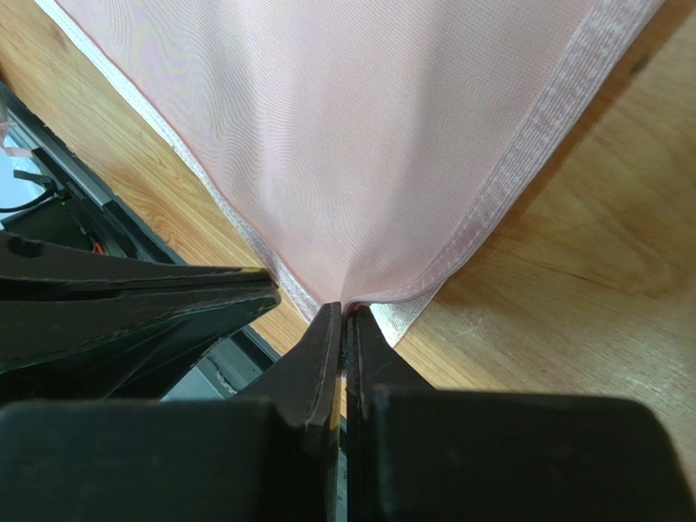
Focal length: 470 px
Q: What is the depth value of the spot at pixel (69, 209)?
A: 41.8 centimeters
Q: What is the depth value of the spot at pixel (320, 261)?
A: 16.3 centimeters
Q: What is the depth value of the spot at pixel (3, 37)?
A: 35.6 centimeters
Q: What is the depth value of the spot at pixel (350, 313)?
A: 13.6 centimeters
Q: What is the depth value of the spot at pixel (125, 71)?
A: 20.8 centimeters
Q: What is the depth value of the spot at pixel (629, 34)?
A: 6.9 centimeters
